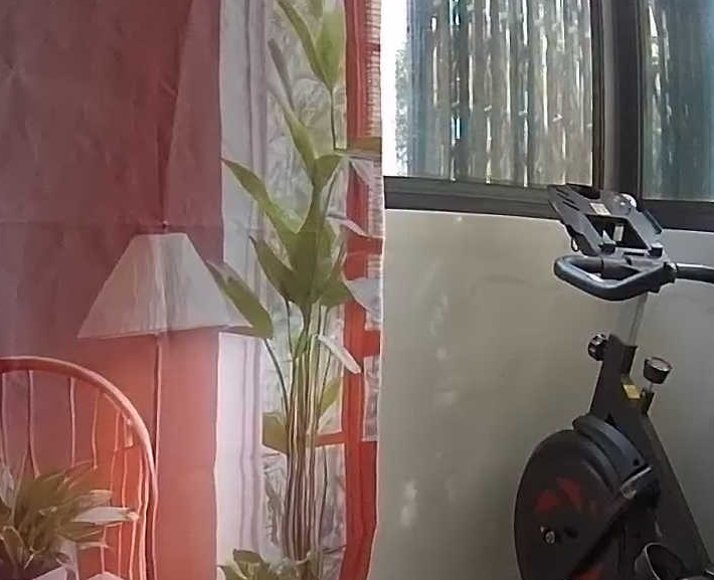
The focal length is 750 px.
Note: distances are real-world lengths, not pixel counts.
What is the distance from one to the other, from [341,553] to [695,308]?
37.49 inches

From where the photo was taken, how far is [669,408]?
62.21 inches

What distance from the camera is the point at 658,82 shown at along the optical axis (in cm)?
188.0

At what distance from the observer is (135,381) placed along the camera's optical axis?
0.853 m

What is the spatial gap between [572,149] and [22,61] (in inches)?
62.53

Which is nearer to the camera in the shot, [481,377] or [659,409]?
[659,409]

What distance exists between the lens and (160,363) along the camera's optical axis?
2.898 ft

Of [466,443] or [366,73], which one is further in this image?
[466,443]

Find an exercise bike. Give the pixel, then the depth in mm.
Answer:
(640, 478), 1310 mm

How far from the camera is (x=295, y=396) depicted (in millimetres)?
1102

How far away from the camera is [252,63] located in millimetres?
993

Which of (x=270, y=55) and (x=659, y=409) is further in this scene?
(x=659, y=409)

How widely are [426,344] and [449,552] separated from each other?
0.516 m

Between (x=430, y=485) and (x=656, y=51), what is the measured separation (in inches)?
51.49

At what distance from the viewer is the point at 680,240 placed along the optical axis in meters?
1.603

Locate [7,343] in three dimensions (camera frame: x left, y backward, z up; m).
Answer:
(0.356, -0.711, -0.046)

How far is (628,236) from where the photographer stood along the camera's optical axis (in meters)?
1.482

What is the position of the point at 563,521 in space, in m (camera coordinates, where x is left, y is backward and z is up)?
(-0.449, -1.512, -0.479)
